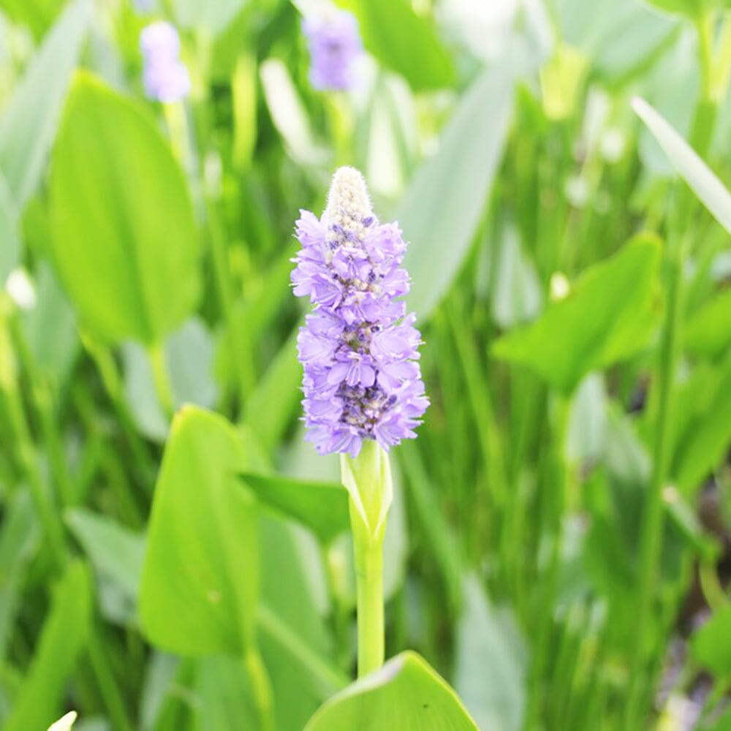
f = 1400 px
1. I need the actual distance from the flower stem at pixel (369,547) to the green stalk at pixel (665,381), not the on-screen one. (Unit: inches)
~7.5 inches
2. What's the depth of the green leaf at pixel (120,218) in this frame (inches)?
The camera is 23.1 inches from the green leaf at pixel (120,218).
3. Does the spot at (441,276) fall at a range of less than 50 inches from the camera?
Yes
